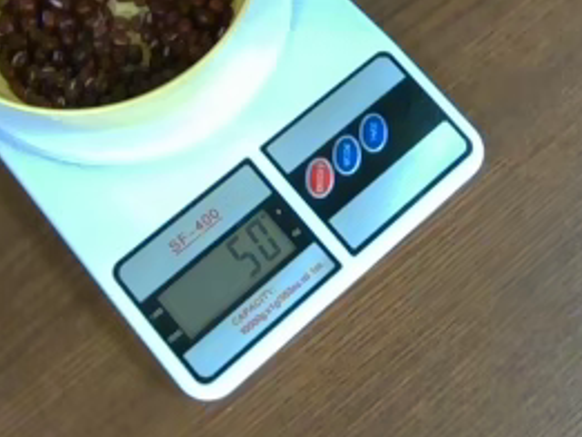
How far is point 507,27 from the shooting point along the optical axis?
1.065 feet

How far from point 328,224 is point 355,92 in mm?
55

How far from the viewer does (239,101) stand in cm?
27.8

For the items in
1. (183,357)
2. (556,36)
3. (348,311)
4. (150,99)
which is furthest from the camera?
(556,36)

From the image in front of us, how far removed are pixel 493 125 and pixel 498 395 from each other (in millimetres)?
111

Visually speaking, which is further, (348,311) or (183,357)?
(348,311)

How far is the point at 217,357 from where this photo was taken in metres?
0.270

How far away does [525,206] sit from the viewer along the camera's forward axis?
30.3cm

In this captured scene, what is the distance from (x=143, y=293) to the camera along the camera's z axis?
27.1 cm

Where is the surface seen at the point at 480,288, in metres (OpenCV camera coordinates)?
(0.075, 0.027, 0.294)

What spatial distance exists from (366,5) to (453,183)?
0.097m

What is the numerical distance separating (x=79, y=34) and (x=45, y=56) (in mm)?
15

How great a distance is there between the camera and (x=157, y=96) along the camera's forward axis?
23.4 centimetres

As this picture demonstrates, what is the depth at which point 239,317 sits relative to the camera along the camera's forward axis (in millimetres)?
273

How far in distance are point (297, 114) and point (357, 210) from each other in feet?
0.148

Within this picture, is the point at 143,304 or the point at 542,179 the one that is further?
the point at 542,179

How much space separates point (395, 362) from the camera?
0.286 m

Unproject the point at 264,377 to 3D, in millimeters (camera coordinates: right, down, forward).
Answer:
(-10, 60, 284)

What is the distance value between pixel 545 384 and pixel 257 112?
15.3 cm

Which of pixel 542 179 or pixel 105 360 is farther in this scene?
pixel 542 179

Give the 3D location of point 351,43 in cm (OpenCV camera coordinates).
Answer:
(2.5, -7.3, 29.7)

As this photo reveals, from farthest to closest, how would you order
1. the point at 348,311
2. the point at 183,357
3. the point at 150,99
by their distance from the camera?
the point at 348,311 > the point at 183,357 > the point at 150,99

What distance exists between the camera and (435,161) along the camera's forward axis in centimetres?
29.0
